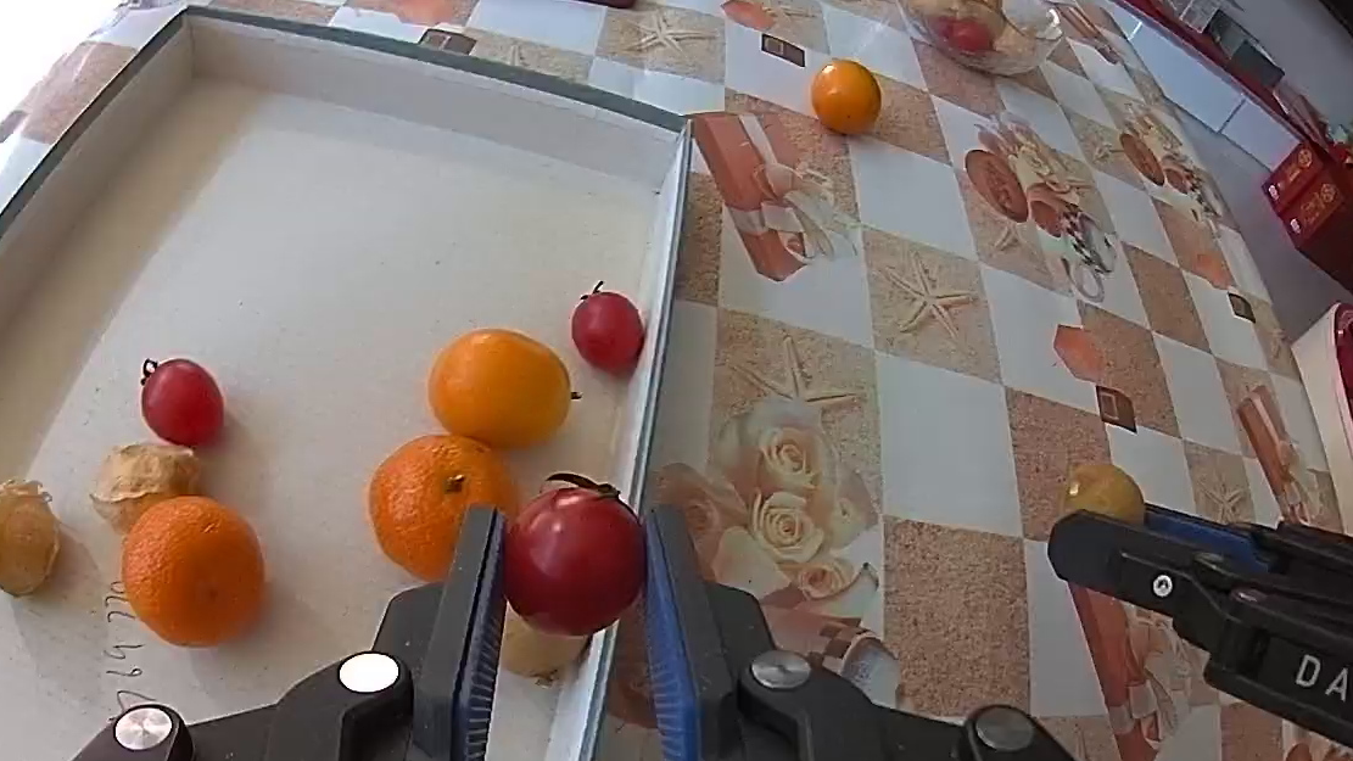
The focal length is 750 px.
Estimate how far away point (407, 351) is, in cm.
22.2
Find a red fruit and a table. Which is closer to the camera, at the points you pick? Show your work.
Red fruit: pixel (575, 559), depth ≈ 10.5 cm
Table: pixel (931, 386), depth ≈ 25.6 cm
Comparison: 10.5 < 25.6
Closer to the camera: red fruit
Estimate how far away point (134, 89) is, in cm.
22.9
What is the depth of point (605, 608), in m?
0.107
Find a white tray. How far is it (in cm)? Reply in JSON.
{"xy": [295, 46], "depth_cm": 25.7}
